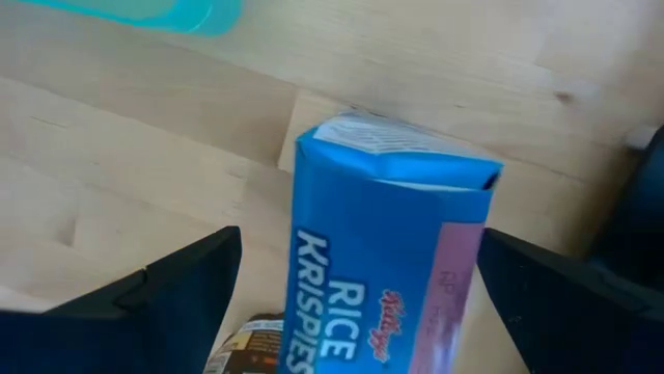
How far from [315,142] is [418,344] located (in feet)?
0.15

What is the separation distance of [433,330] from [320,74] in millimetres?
144

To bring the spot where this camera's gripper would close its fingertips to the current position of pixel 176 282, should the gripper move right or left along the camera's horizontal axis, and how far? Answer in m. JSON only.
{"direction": "left", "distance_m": 0.043}

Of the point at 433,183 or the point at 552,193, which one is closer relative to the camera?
the point at 433,183

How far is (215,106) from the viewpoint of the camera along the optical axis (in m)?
0.19

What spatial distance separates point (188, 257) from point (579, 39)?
196mm

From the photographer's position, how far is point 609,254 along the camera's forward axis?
0.528 feet

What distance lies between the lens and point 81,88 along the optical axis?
193 millimetres

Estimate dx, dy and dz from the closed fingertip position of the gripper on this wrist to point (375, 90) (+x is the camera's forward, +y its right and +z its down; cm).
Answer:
(6.8, 1.3, -6.8)

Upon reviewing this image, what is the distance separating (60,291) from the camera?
0.23 m

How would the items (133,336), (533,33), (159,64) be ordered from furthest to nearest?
(159,64) > (533,33) > (133,336)

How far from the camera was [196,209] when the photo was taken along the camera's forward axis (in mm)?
204

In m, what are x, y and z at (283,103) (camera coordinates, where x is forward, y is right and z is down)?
(0.184, -0.025, -0.044)

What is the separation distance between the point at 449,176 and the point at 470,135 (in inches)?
5.06

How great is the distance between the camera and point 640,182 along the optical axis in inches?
5.98

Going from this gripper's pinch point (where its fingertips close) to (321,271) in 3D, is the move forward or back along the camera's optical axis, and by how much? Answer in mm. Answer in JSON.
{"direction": "back", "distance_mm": 43}

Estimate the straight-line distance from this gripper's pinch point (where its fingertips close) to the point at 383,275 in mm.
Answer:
45

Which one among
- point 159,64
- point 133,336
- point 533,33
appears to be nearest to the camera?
point 133,336

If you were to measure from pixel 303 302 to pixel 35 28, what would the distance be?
8.95 inches

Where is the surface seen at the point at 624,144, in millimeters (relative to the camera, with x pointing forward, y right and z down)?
(172, 151, -20)

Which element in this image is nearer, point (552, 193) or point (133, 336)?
point (133, 336)

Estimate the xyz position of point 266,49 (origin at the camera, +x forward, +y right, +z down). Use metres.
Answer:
(0.178, -0.034, -0.072)

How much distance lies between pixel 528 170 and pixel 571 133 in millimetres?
27

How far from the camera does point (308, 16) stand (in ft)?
0.56

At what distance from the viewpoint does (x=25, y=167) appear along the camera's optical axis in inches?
8.20

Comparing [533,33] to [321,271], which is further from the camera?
[533,33]

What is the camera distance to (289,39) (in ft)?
0.58
